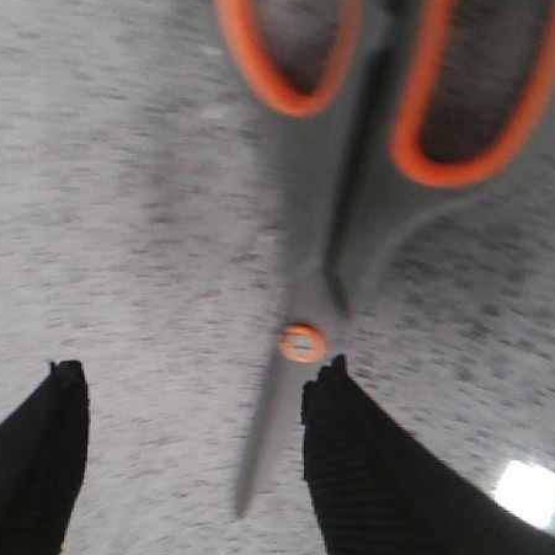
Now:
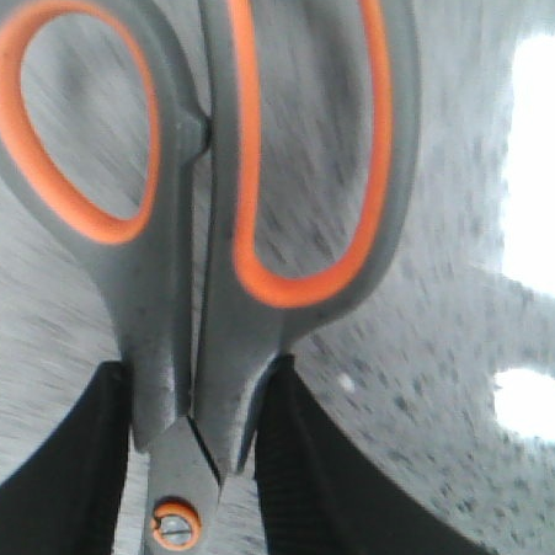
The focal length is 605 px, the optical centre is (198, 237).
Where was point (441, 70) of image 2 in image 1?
out of view
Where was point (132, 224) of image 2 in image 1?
moved
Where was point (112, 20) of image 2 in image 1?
out of view
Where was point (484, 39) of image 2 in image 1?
out of view
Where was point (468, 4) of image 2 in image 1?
out of view
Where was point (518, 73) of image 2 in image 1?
out of view
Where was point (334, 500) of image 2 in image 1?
on the gripper
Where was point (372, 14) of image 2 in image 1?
out of view
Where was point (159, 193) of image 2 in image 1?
moved
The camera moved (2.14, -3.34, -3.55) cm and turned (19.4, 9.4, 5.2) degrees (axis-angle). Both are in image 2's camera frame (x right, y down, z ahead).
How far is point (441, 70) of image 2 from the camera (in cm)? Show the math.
In image 1: out of view, so can't triangulate
Depth by eye ≈ 14.0 cm
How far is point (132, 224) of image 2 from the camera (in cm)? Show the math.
In image 1: it moved, so can't triangulate
Depth by eye ≈ 10.9 cm
